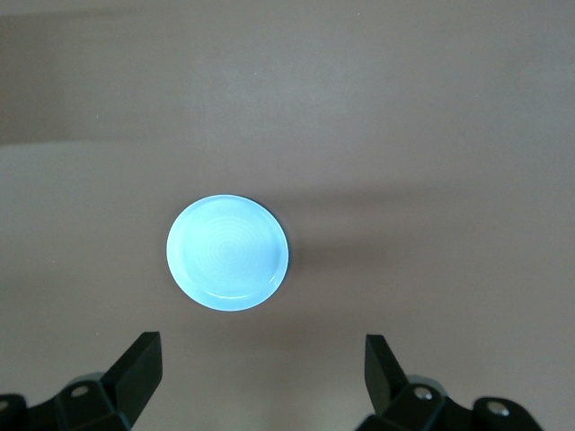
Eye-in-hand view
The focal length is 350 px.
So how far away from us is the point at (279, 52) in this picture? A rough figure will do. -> 48 cm
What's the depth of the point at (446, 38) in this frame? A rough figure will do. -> 47 cm
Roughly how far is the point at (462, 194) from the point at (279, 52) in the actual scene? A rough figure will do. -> 33 cm
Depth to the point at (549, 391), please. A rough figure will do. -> 58 cm
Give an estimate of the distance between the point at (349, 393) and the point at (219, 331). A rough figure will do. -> 24 cm
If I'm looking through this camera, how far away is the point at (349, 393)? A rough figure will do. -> 59 cm
